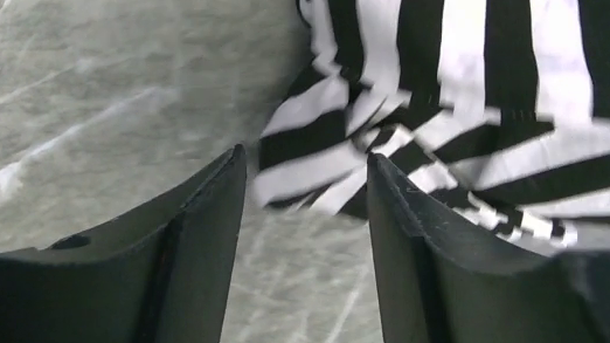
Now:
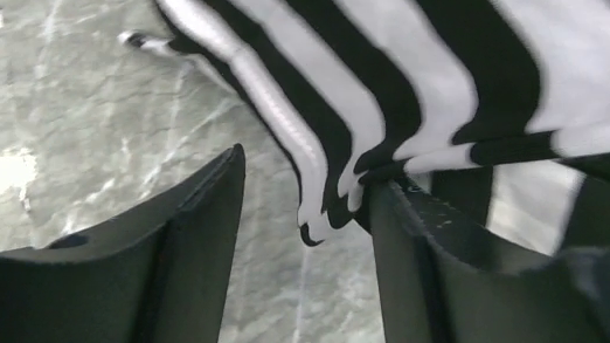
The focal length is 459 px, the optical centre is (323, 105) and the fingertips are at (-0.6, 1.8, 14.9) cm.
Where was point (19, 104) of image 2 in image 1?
[251, 2]
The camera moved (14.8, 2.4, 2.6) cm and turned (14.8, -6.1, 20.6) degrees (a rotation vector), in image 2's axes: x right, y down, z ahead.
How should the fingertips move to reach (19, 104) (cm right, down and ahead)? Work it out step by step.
Match in image 1: (251, 2)
Lens distortion: small
Corrected for the turn = (251, 2) rotated by (-14.8, 6.1, -20.6) degrees = (291, 143)
Disparity in x = 291 − 19 = 272 px
Pixels from centre = 291 − 323 = -32 px
Depth = (focal length × move right − pixels from centre × move ahead) / disparity = (459 × 14.8 − (-32) × 2.6) / 272 = (6793.2 − (-83.2)) / 272 = 6876.4 / 272 = 25.3 cm
Right of the camera ≈ -17.0 cm
Down from the camera ≈ -0.1 cm
From the fingertips = (right, down, depth) − fingertips = (-17.0, -0.1, 25.3) − (-0.6, 1.8, 14.9) = (-16.4, -1.9, 10.4) cm
Between the fingers? no
